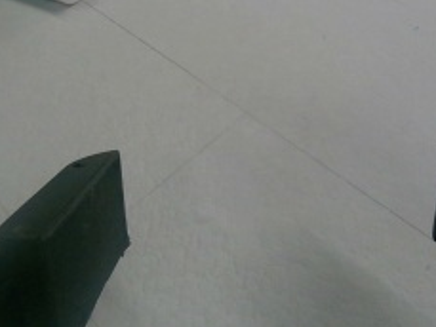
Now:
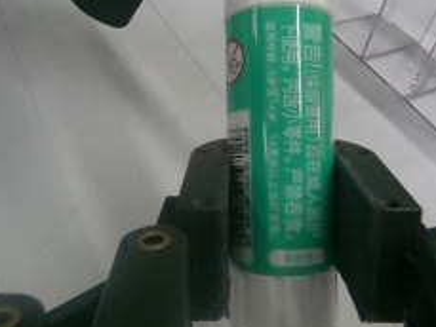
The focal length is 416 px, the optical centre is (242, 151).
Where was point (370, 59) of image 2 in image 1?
out of view
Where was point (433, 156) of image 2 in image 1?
out of view
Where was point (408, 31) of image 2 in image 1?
out of view
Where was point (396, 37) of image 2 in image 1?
out of view
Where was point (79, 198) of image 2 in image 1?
out of view
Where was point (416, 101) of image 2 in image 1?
out of view
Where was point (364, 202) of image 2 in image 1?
on the gripper
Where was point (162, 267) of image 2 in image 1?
on the gripper
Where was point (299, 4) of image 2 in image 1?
out of view
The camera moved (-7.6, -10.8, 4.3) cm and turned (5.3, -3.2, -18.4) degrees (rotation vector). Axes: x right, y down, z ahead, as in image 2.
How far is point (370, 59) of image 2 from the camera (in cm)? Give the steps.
Same point in image 1: out of view, so can't triangulate
Depth ≈ 27.2 cm
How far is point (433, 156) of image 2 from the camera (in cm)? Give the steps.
Same point in image 1: out of view, so can't triangulate
Depth ≈ 22.4 cm
